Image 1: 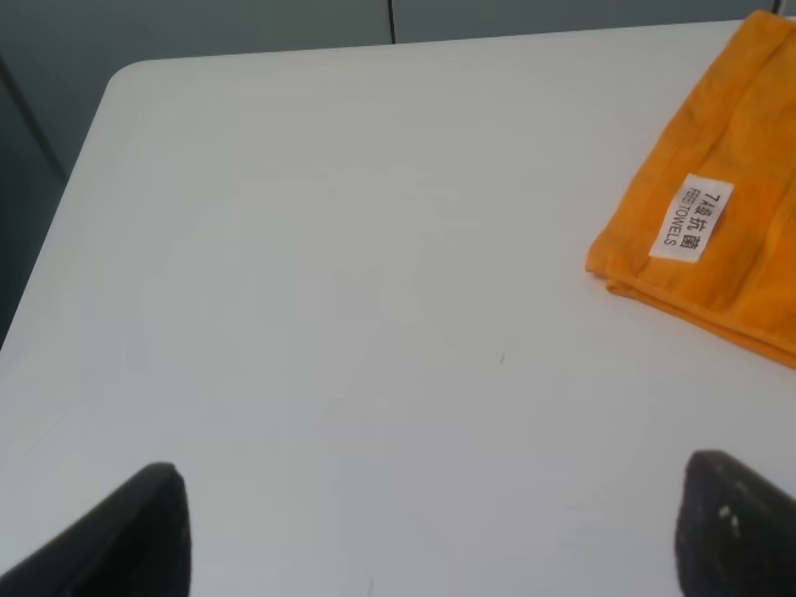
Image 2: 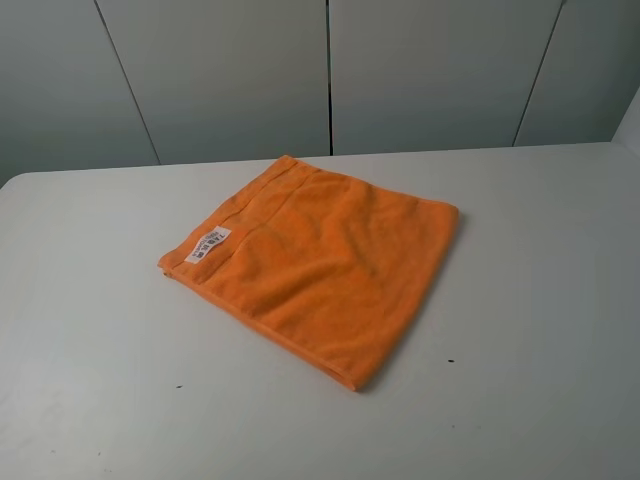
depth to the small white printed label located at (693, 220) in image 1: 20 inches
